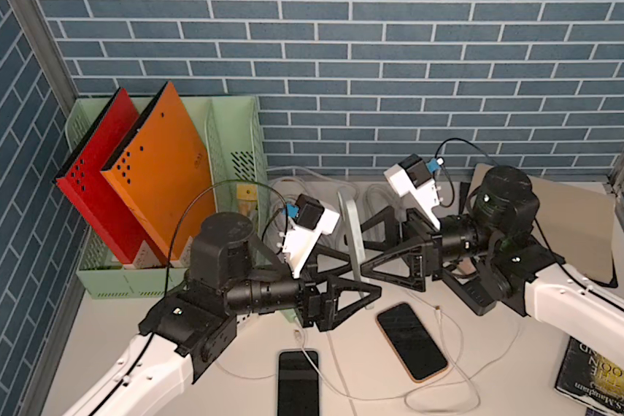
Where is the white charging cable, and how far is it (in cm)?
(468, 372), 93.8 cm
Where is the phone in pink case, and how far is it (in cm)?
(419, 352), 95.2 cm
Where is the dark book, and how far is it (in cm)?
(621, 400), 88.0 cm
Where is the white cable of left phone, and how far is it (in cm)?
(352, 403), 90.5 cm
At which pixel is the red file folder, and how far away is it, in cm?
(82, 176), 84.2 cm
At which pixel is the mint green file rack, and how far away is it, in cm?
(85, 113), 100.3 cm
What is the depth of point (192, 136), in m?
1.028
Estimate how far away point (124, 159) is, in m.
0.835
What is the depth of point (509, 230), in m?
0.630
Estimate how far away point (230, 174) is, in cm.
113.9
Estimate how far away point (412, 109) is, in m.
1.125
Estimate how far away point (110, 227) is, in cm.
90.0
